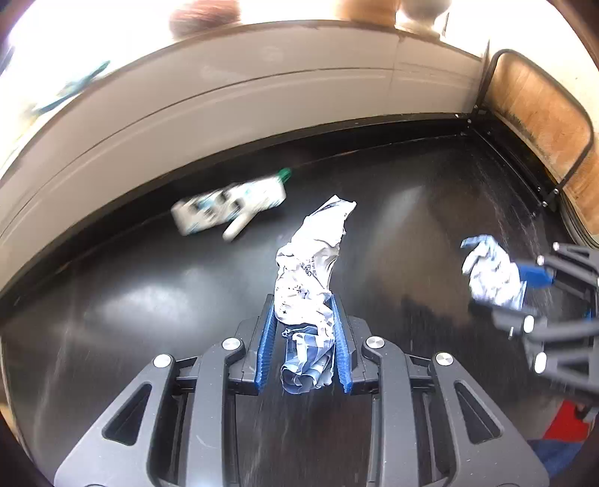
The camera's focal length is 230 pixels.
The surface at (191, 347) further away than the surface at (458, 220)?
no

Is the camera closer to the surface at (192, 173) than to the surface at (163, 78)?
no

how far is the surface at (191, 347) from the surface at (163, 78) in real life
My estimate is 0.238 metres.

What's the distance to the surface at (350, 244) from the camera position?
That's 0.218 metres.

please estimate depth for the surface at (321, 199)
Roughly 0.246 metres.

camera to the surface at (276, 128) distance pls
Looks like 0.236 metres.

